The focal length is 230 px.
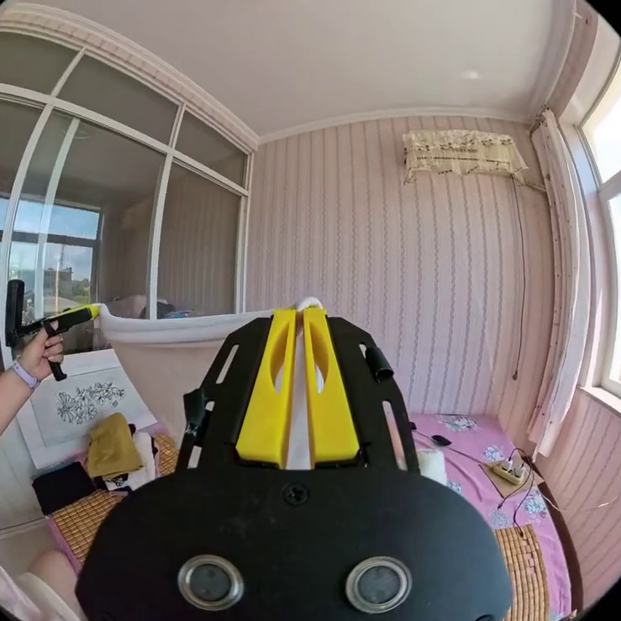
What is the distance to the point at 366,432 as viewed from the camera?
63mm

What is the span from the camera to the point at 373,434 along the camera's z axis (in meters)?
0.062

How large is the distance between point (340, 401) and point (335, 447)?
1.6 cm

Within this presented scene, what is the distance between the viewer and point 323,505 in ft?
0.139

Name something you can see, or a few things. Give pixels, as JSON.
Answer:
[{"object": "yellow garment", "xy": [112, 445]}, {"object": "power strip", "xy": [508, 472]}, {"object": "pink flowered sheet", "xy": [481, 478]}, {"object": "white short sleeve", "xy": [178, 351]}]

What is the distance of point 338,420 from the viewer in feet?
0.218

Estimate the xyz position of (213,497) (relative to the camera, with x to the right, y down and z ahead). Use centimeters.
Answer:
(-2.2, 4.3, 4.1)

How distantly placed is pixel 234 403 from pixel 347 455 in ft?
0.123

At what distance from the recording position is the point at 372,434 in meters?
0.062

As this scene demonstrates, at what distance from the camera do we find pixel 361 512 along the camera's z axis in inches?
1.61

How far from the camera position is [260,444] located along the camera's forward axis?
60 millimetres

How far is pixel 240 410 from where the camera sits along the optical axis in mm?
67

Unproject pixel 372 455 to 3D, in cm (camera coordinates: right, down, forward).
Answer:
(1.8, 4.0, 5.7)
